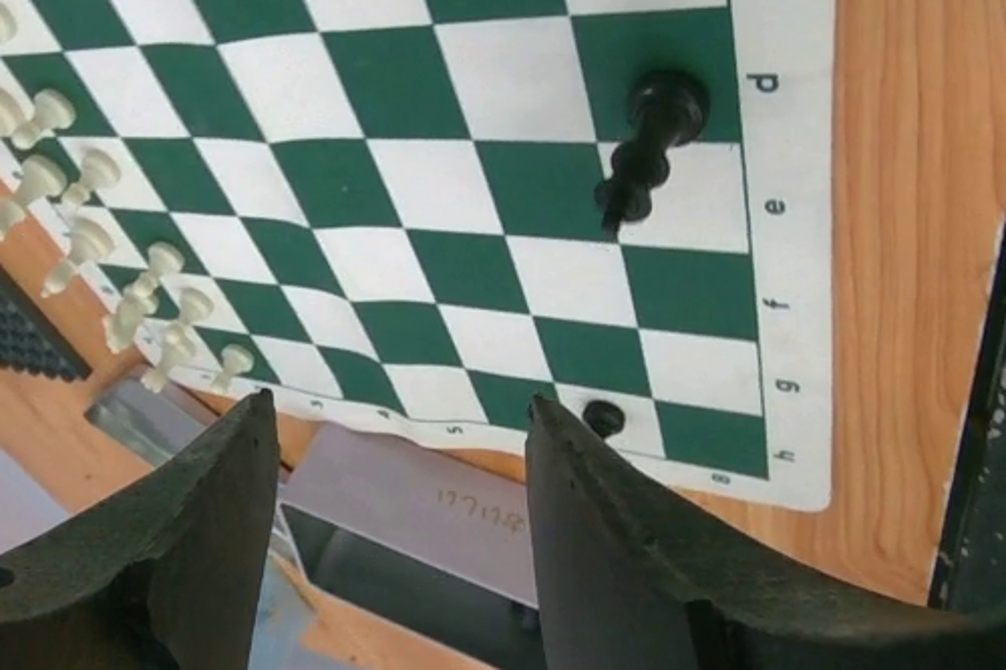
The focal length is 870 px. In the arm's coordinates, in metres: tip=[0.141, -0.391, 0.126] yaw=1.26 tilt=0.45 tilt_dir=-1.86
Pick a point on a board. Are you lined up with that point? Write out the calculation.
Board: at (349, 7)
Spot straight below the gripper: (601, 62)
Error right in the picture ~ -0.069 m
Error up in the picture ~ -0.004 m
Picture right, in the arm's axes = (cos(yaw), sin(yaw)) = (cos(1.26), sin(1.26)) = (0.306, 0.952)
Picture up, in the arm's axes = (-sin(yaw), cos(yaw)) = (-0.952, 0.306)
Move = error right * picture right + error up * picture up = -0.069 * (0.306, 0.952) + (-0.004) * (-0.952, 0.306) = (-0.017, -0.067) m
Goal = tip + move = (0.141, -0.391) + (-0.017, -0.067) = (0.124, -0.458) m
Length of the move = sqrt((-0.017)**2 + (-0.067)**2) = 0.069 m
Lined up (within 0.02 m)? 0.069 >= 0.02, so no
